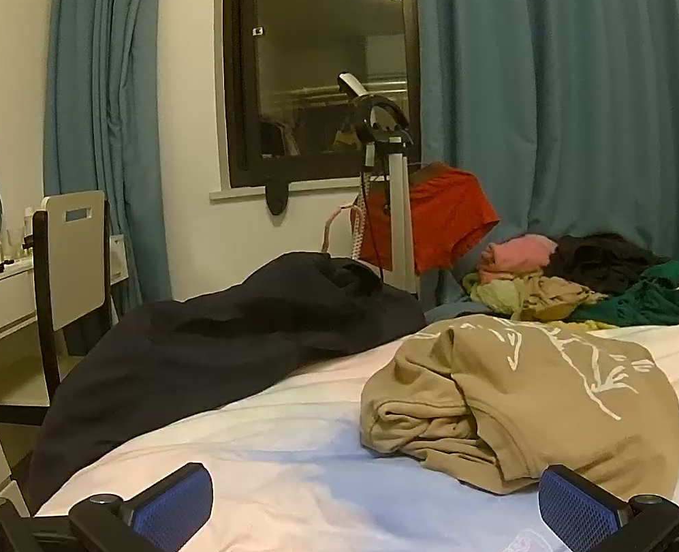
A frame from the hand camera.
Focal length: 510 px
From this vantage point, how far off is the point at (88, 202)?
4.3 feet
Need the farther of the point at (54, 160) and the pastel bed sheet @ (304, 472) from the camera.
the point at (54, 160)
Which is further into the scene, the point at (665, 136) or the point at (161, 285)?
the point at (161, 285)
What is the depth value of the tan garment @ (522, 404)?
1.3 feet
